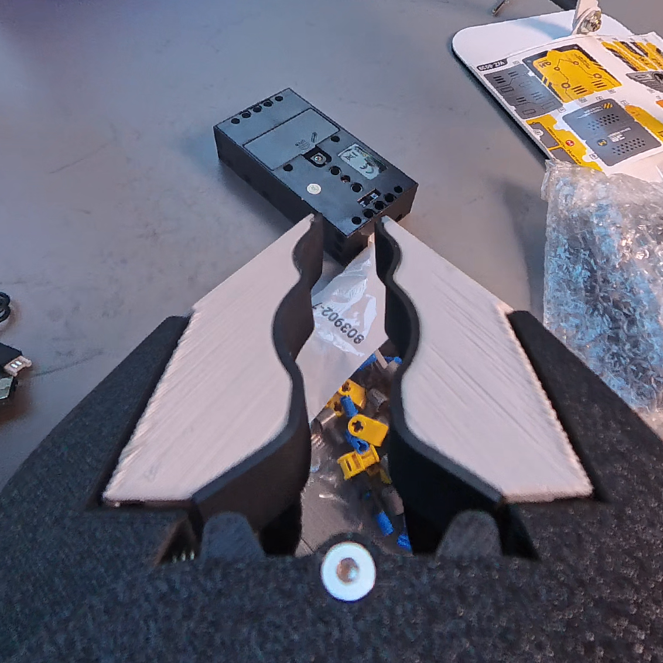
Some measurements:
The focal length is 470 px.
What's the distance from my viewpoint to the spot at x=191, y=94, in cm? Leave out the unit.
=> 30
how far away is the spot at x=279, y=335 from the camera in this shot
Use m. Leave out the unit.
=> 0.09
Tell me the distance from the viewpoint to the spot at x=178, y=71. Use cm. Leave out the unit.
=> 31
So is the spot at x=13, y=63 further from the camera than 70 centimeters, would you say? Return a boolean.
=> False
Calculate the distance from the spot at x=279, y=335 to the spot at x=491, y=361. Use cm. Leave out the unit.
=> 4
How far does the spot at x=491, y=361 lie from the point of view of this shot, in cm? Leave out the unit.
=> 8
